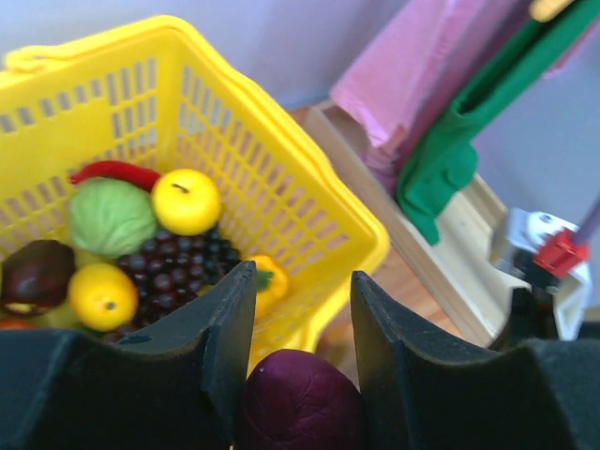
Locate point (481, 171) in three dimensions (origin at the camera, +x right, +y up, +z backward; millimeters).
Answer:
(363, 118, -752)

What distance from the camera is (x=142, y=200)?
0.427 metres

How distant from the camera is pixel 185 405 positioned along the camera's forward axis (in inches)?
2.61

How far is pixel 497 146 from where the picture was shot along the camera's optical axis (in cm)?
70.8

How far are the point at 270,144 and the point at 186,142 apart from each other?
0.157m

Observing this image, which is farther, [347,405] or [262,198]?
[262,198]

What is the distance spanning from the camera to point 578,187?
2.060ft

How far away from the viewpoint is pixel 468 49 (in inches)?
15.39

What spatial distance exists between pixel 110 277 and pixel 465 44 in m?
0.443

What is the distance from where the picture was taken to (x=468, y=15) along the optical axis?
337mm

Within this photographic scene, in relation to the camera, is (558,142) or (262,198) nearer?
(262,198)

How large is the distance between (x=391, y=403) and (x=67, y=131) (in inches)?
15.52

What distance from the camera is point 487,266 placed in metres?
0.692

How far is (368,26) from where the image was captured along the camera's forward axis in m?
0.621

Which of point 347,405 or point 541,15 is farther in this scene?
point 541,15

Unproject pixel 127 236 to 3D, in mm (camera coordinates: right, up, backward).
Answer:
(-203, -10, -415)

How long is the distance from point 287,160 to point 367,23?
0.397 m

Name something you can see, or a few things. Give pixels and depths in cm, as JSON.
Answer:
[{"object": "green cabbage", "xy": [110, 216], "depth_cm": 40.3}, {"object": "basket", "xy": [281, 141], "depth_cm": 34.8}]
